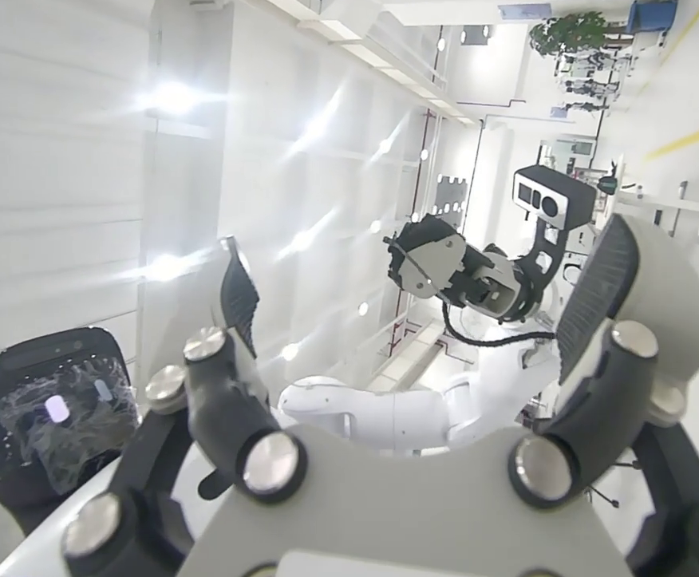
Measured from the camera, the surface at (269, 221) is 5.62 m away.
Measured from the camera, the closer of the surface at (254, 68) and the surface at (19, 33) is the surface at (19, 33).
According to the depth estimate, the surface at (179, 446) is 0.09 m from the camera.
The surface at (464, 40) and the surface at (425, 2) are 2.83 m apart.
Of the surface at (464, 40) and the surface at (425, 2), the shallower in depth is the surface at (425, 2).
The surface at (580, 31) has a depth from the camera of 3.94 m.
